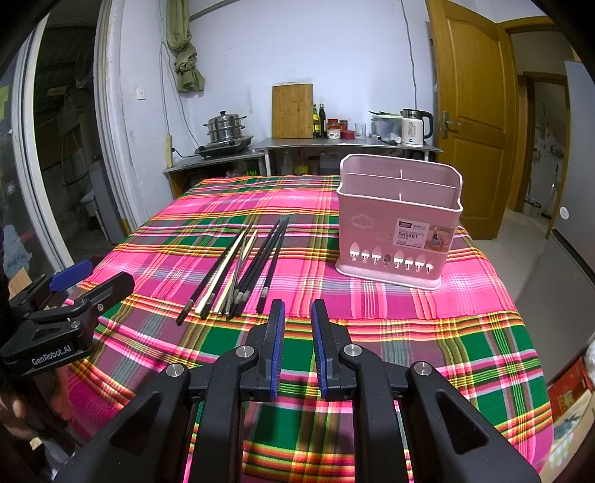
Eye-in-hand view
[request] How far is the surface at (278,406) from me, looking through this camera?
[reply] It's about 15.8 cm away.
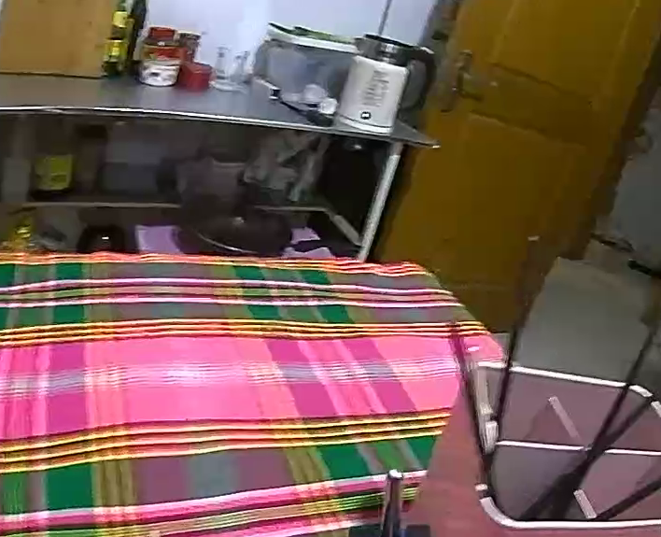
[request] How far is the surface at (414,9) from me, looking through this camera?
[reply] It's about 174.8 cm away.
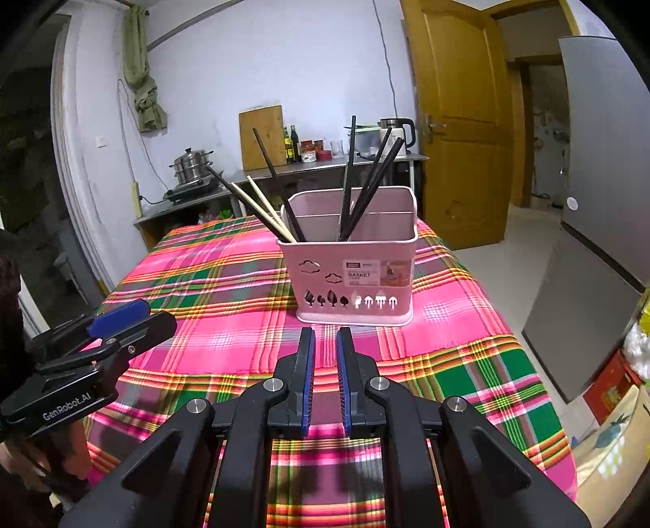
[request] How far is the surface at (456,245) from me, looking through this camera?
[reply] It's about 167.9 cm away.
